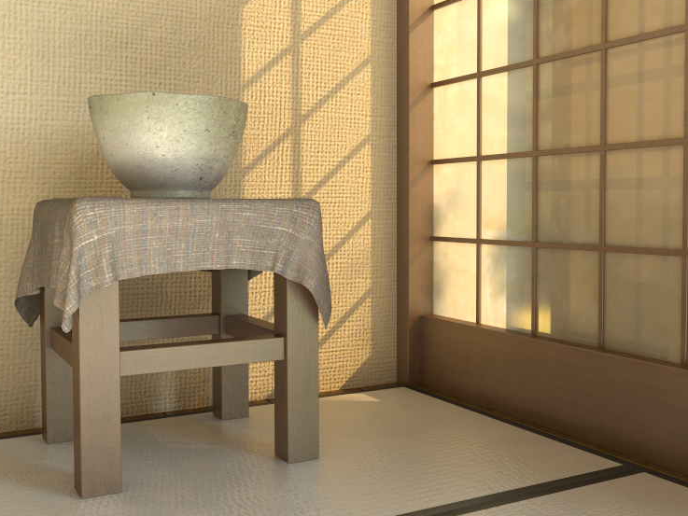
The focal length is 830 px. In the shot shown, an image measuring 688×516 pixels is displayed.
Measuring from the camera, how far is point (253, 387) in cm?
252

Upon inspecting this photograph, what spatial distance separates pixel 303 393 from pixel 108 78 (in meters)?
1.04

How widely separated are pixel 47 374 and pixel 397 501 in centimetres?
94

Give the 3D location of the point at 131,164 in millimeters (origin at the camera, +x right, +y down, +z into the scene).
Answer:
(-465, -205, 1838)

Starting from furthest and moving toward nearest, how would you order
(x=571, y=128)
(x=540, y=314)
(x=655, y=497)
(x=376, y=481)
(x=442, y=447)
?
(x=540, y=314)
(x=571, y=128)
(x=442, y=447)
(x=376, y=481)
(x=655, y=497)

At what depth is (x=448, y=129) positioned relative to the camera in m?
2.61

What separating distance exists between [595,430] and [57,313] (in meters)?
1.34

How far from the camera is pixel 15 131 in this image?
2.18 metres

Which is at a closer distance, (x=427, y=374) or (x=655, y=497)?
(x=655, y=497)

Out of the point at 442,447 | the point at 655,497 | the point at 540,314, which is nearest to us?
the point at 655,497

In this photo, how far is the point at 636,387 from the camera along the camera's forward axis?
1887mm

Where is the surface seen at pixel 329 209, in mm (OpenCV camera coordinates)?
(-46, -153, 2610)

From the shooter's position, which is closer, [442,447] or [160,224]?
[160,224]

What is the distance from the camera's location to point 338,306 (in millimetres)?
2643

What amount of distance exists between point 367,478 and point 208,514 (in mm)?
357

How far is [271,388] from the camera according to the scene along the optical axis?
8.37 ft

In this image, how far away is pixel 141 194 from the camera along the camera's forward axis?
189 centimetres

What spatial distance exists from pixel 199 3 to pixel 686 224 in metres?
1.47

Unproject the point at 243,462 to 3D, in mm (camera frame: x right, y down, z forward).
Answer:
(-225, 459, 1887)

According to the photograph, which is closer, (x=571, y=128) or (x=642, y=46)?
(x=642, y=46)

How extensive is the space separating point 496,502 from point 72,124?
146 centimetres

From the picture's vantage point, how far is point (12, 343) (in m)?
2.21

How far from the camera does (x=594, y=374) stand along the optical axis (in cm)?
201
